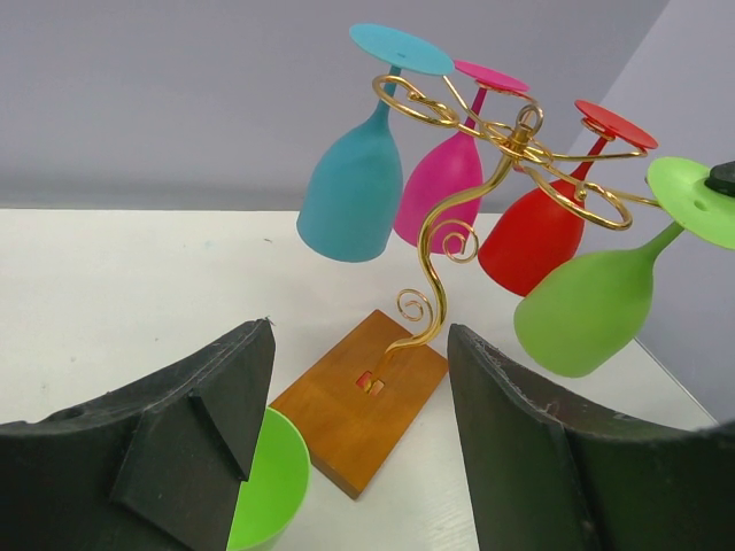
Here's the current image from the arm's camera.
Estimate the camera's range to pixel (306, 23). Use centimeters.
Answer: Roughly 56.1 centimeters.
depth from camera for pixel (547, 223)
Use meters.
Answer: Roughly 0.398 meters.
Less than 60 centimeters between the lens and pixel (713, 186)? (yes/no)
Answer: Yes.
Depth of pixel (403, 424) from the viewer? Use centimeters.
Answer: Roughly 47.5 centimeters.
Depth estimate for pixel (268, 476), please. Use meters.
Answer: Roughly 0.292 meters.
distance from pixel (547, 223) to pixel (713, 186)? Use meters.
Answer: Roughly 0.137 meters.
